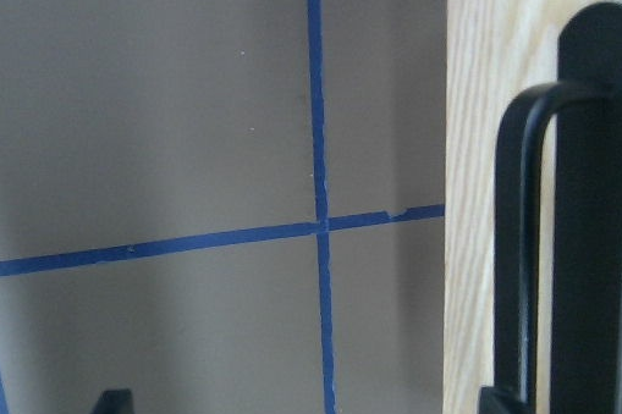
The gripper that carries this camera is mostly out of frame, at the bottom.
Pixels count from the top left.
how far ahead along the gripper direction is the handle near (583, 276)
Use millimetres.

48 millimetres.

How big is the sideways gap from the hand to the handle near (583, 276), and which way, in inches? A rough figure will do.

Best guess: 4 inches to the right.

